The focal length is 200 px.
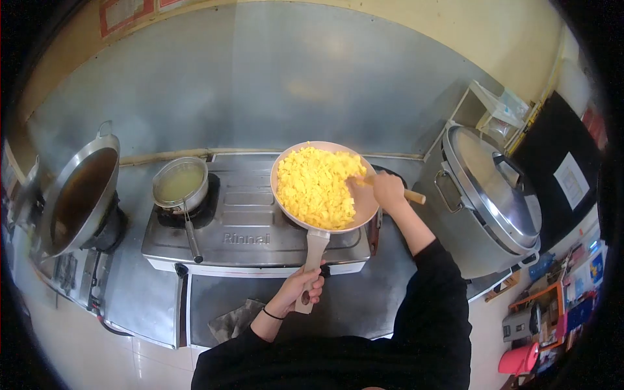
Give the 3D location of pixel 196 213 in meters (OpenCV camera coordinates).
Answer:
(-0.343, 0.062, 0.552)

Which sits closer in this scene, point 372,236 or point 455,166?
point 455,166

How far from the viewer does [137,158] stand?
2.465ft

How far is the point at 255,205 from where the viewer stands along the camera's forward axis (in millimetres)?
594

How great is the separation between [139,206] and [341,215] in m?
0.841

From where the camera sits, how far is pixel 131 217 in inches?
24.22

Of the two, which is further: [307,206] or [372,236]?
[372,236]

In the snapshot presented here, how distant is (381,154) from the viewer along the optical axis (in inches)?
37.50

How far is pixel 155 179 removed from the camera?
0.488 metres

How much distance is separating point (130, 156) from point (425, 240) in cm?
127.0

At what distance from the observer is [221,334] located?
42.1 centimetres

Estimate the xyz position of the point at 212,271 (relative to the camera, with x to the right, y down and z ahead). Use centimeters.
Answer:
(-27.7, 22.8, 50.8)

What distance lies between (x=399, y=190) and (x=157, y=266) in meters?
0.711

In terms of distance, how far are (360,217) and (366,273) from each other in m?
0.208

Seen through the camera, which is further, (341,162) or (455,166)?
(341,162)

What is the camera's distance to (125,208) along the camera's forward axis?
62.6 centimetres

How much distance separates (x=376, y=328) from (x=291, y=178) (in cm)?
53.0

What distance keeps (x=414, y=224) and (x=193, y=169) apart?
2.086 ft

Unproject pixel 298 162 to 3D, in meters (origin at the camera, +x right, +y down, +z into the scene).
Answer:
(-0.026, -0.089, 0.571)

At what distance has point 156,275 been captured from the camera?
495mm

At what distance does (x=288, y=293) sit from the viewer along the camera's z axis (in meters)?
0.337
